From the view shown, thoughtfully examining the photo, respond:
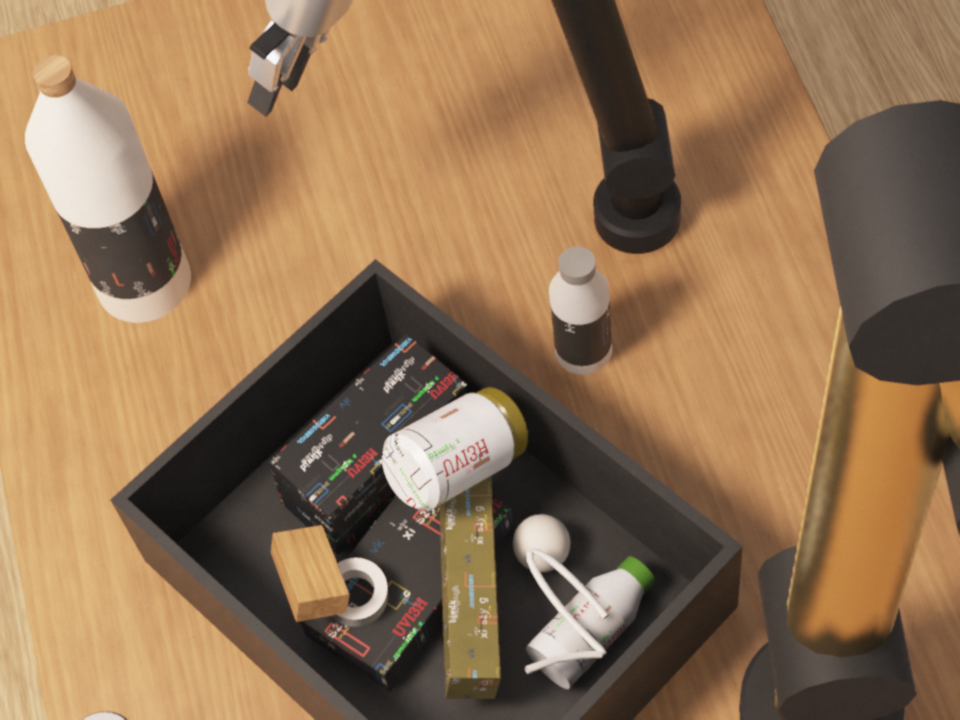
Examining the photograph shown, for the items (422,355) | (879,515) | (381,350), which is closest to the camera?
(879,515)

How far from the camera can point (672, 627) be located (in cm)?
147.5

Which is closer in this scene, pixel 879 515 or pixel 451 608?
pixel 879 515

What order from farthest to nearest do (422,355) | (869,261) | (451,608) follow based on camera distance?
(422,355) → (451,608) → (869,261)

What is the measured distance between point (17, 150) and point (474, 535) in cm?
65.2

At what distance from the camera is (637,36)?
6.216 feet

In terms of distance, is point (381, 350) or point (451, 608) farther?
point (381, 350)

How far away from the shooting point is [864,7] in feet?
8.933

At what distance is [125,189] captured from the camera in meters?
1.619

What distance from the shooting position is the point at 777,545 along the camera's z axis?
5.302 ft

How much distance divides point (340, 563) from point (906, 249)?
0.760 m

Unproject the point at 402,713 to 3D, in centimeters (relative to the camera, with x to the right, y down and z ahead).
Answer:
(-6.2, 28.4, 156.7)

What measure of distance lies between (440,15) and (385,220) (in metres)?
0.246

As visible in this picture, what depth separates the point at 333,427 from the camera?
159.7cm

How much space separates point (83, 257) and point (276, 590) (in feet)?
1.115

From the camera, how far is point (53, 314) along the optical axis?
1.790 metres

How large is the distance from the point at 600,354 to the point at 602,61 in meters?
0.272

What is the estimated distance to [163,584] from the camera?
5.397 feet

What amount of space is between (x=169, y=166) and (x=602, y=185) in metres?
0.419

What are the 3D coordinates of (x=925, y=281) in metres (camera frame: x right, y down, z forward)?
(0.205, -0.036, 0.898)

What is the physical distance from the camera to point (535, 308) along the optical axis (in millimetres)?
1750

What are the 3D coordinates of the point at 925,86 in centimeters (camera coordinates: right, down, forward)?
(60.4, -37.1, 264.7)
